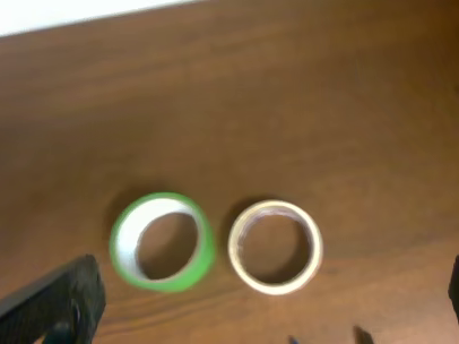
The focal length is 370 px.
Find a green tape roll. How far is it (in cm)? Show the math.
Pixel: (161, 204)
Edges: (162, 192), (162, 291)
Apparent size = 291 - 192 = 99 px
Physical size ≈ 9.0 cm
Distance from the camera = focal length · physical size / apparent size = 370 · 9.0 / 99 = 33.6 cm
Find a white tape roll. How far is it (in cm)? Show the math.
Pixel: (271, 207)
Edges: (233, 226), (318, 268)
Apparent size = √((318 - 233)² + (268 - 226)²) = 95 px
Physical size ≈ 9.5 cm
Distance from the camera = focal length · physical size / apparent size = 370 · 9.5 / 95 = 37.0 cm
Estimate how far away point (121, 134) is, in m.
0.45
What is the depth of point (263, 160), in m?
0.44
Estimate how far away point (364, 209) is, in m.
0.41
